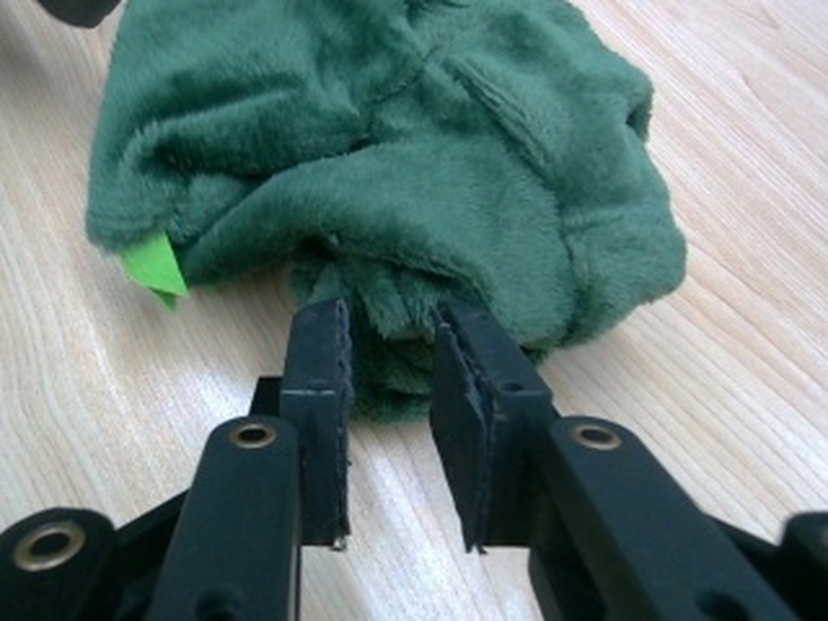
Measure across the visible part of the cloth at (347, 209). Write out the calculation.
True size ≈ 13.3 cm
Edge pixels: (89, 209), (668, 209)
Apparent size = 668 - 89 = 579 px
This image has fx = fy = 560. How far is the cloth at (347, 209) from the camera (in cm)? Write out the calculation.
Distance = focal length × true size / apparent size = 560 × 13.3 / 579 = 12.9 cm
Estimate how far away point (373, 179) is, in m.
0.13
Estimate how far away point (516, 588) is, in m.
0.14
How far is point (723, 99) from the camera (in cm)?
24.2
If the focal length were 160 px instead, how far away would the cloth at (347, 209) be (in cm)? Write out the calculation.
Distance = focal length × true size / apparent size = 160 × 13.3 / 579 = 3.7 cm
